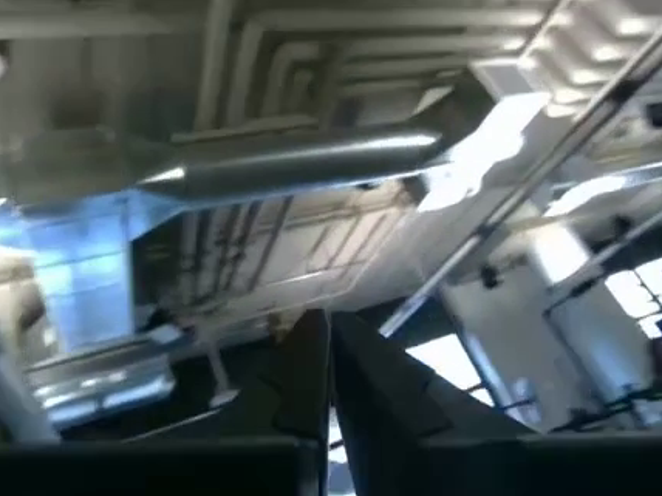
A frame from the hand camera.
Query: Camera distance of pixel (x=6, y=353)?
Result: 2.4 meters
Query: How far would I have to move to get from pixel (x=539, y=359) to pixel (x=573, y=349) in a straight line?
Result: 0.3 meters
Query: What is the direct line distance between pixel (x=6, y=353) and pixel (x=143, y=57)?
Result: 1.6 meters
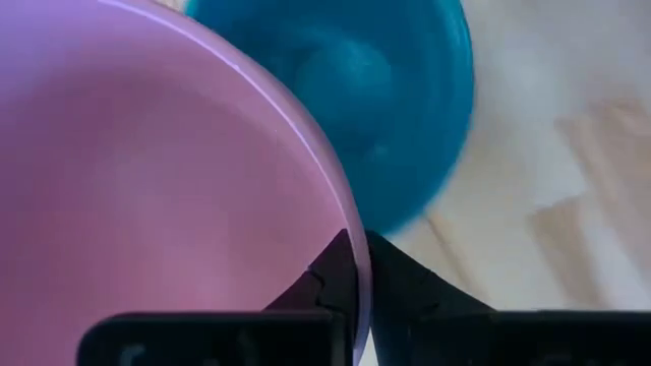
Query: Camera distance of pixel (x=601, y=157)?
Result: 0.2 meters
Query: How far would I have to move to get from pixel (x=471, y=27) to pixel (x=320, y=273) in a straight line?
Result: 0.2 meters
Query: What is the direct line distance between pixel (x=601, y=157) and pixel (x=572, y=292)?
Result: 0.1 meters
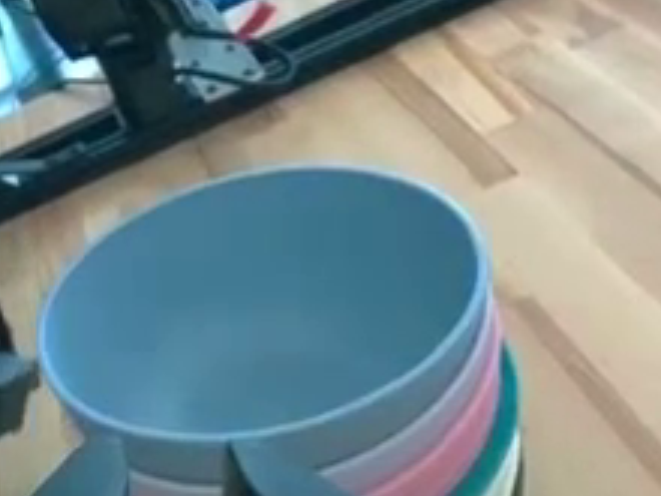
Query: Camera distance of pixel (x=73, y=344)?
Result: 0.3 meters
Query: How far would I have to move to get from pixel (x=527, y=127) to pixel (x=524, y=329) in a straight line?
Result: 0.2 meters
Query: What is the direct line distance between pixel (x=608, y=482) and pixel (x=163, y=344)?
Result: 0.2 meters
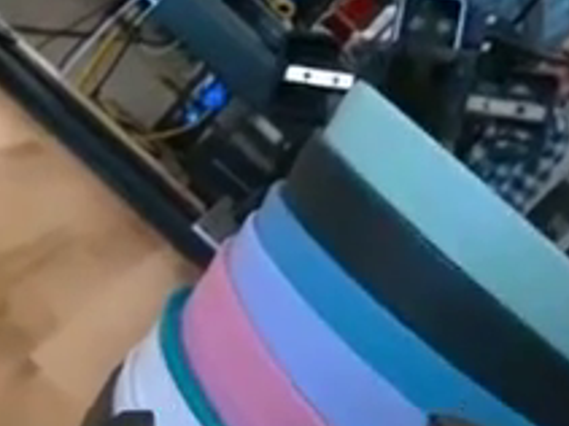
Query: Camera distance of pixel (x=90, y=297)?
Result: 0.5 meters
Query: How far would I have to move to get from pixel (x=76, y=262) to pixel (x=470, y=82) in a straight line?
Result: 0.3 meters
